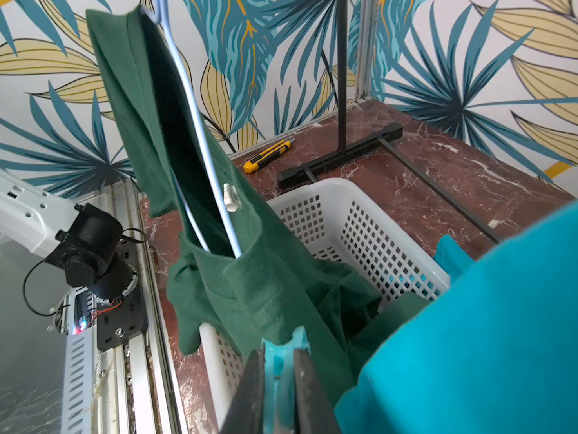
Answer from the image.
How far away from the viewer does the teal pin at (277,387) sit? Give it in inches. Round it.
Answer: 3 in
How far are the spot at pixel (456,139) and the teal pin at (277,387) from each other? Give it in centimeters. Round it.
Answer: 71 cm
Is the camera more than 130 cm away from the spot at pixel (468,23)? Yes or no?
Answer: no
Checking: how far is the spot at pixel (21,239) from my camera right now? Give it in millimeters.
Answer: 312 mm
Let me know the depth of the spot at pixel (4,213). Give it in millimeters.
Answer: 291 mm
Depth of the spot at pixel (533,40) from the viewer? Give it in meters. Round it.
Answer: 0.47 m
